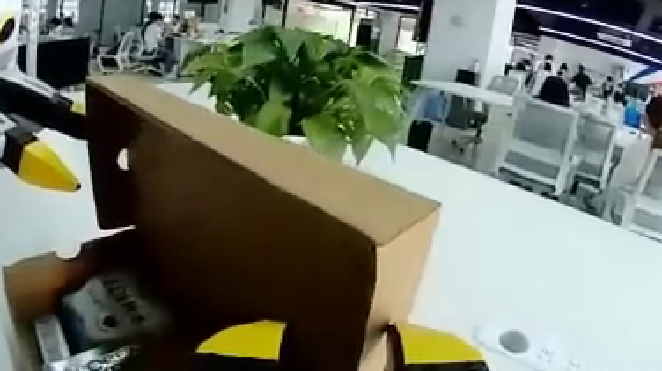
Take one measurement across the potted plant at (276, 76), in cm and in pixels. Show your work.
Actual span: about 35.0 cm
Edge pixels: (207, 51), (403, 123)
Apparent span = sqrt((403 - 207)^2 + (123 - 51)^2) = 209 px
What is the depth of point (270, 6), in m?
6.06
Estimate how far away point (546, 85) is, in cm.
220.3
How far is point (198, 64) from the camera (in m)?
0.58
